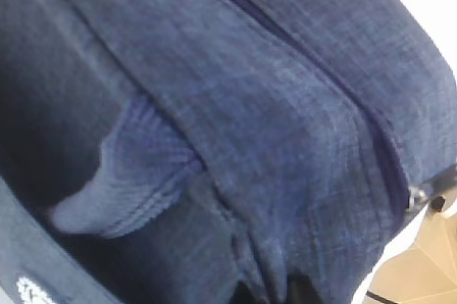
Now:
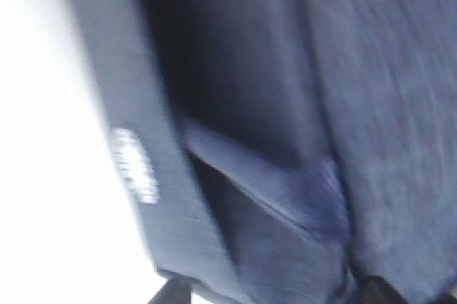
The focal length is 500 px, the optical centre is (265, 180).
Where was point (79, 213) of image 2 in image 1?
out of view
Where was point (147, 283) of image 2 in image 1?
out of view
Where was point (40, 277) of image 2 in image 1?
out of view
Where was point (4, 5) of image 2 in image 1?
out of view
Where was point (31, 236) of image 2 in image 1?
out of view
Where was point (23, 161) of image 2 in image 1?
out of view
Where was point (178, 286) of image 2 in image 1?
on the gripper
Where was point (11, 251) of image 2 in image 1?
out of view
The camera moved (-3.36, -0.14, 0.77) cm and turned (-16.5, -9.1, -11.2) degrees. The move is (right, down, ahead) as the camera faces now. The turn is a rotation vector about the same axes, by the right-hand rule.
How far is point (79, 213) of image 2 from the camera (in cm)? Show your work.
In image 1: out of view, so can't triangulate
Depth: about 27.1 cm
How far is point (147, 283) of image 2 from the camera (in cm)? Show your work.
In image 1: out of view, so can't triangulate
Depth: about 29.0 cm
